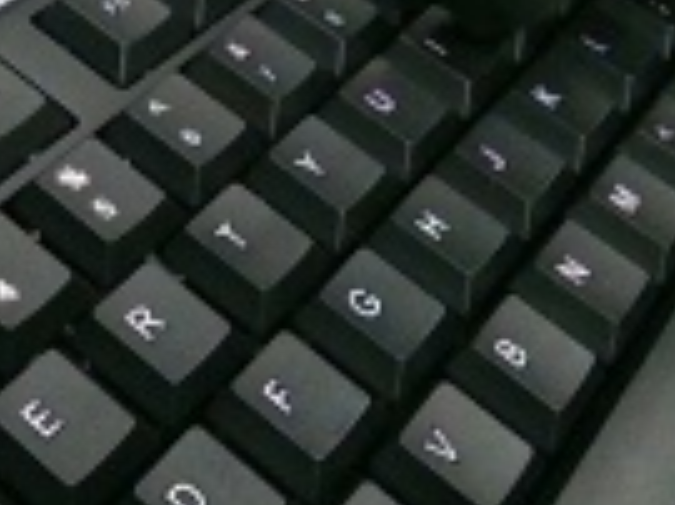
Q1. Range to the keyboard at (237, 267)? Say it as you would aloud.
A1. Fourteen centimetres.

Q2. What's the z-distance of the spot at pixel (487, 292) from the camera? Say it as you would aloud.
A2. Sixteen centimetres.

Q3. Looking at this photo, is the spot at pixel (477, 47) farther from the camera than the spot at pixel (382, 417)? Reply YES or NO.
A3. YES.

